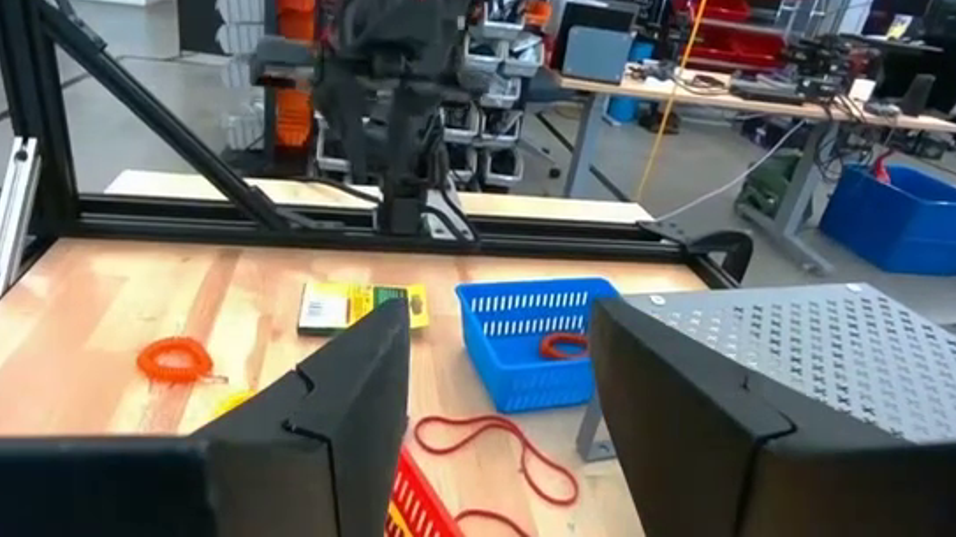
[request] As seen in the frame, on which horizontal side of the fingertips is the blue basket at column 516, row 310?
[A] right [B] left
[reply] [A]
[request] From the camera's view, does the red basket at column 414, row 495 sit left or right of the gripper?
[A] left [B] right
[reply] [A]
[request] hey, quick one: if someone slid the blue basket at column 516, row 310 over to the red basket at column 414, row 495, would it be getting closer to the camera or farther from it?
[A] farther [B] closer
[reply] [B]
[request] quick one: in the image, would the blue basket at column 516, row 310 go down or up to get to the red basket at column 414, row 495?
[A] down [B] up
[reply] [A]
